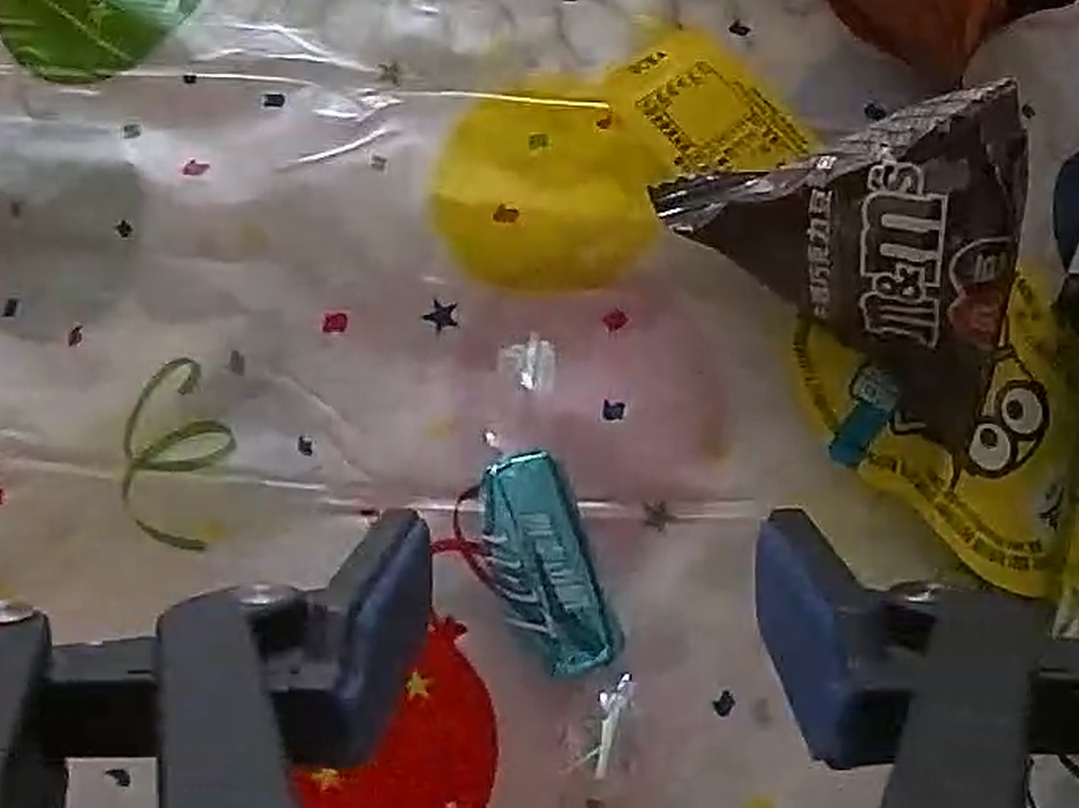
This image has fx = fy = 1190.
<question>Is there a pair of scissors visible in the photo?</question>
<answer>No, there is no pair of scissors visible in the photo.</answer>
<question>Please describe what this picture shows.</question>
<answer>A gripper with two dark jaws is positioned over a teal wrapped item on a clear plastic covering with a balloon and confetti pattern, with a brown M&M's packet and yellow packaging nearby.</answer>
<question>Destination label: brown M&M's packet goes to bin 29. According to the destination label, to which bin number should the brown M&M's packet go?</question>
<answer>The brown M&M's packet should go to bin 29.</answer>
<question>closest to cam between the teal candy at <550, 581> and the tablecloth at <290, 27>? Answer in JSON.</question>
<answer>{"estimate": "teal candy"}</answer>
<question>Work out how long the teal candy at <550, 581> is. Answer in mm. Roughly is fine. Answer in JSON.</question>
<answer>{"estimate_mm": 35}</answer>
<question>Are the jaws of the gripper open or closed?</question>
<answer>Open</answer>
